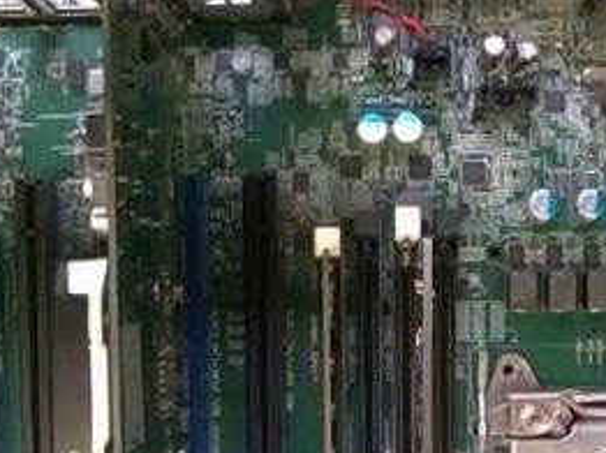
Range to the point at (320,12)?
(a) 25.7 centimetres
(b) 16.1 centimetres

a

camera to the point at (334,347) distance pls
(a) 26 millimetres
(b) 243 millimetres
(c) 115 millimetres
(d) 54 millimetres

b

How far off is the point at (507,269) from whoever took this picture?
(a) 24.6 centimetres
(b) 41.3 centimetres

a

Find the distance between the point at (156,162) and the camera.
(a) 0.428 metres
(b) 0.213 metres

b

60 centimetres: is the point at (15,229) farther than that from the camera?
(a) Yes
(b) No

b

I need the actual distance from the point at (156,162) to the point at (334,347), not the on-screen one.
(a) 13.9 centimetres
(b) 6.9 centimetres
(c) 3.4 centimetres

b

